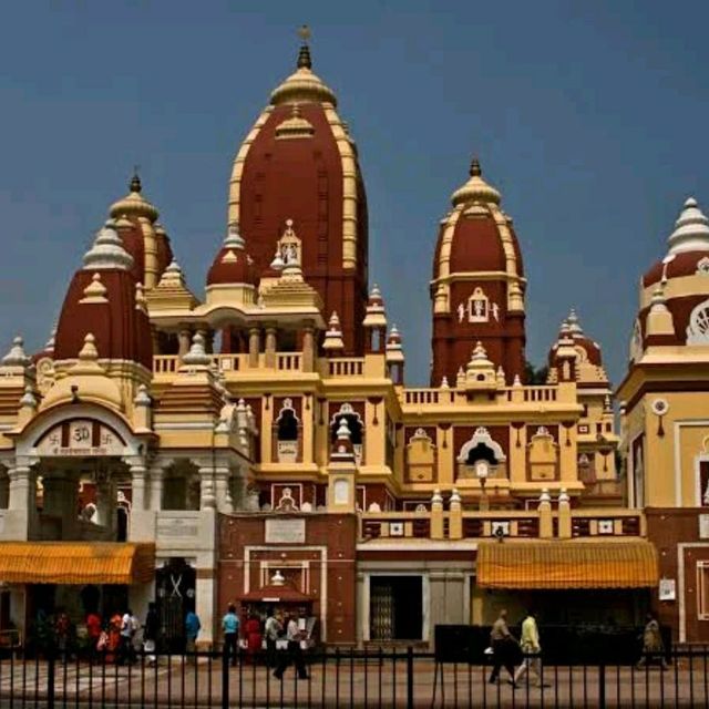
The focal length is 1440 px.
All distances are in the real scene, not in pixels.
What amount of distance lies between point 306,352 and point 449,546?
14.1 meters

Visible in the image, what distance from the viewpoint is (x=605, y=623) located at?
102 feet

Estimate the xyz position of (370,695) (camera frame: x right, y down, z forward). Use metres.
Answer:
(0.23, 4.97, 21.05)

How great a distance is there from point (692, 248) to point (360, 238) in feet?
70.3

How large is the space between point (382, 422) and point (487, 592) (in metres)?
14.0

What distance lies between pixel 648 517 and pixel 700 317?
4.69 m

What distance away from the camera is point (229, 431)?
34344 millimetres

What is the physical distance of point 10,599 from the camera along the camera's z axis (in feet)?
107

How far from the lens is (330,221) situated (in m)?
51.5

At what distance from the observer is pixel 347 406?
45.2 m

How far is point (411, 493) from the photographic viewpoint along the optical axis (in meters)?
48.0

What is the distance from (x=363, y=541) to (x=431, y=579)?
1.79m

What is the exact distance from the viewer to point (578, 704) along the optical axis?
20031mm

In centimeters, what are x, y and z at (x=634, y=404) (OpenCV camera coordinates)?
(663, 119, 3422)

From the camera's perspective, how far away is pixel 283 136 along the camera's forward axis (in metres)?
53.1

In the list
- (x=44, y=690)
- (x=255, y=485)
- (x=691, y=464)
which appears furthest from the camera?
(x=255, y=485)

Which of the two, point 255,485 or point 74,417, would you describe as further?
point 255,485

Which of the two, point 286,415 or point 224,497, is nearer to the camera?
point 224,497

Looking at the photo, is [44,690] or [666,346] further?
[666,346]

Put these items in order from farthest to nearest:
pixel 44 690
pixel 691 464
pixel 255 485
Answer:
pixel 255 485, pixel 691 464, pixel 44 690

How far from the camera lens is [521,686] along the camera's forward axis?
75.8ft

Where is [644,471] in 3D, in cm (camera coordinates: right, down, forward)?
(652, 263, 3247)

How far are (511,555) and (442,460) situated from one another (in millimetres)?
17367
